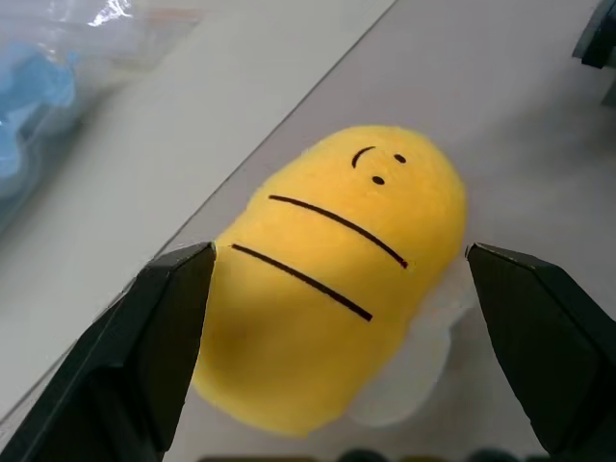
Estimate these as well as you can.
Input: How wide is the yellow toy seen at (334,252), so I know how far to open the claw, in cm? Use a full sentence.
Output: For the yellow toy seen at (334,252), the width is 5.8 centimetres.
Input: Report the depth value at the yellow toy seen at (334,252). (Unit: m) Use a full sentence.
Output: The camera sees the yellow toy seen at (334,252) at a depth of 0.096 metres.
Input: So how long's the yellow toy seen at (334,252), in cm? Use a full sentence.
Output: The real-world length of the yellow toy seen at (334,252) comes to approximately 10.0 centimetres.
